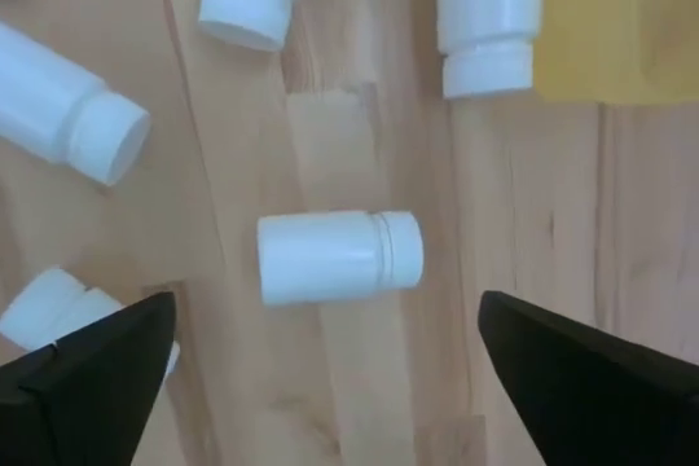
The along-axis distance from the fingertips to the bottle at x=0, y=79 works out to 0.065 meters.
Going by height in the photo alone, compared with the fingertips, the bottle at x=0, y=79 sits higher.
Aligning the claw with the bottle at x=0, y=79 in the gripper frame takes 0.115 meters to the left and 0.056 meters up.
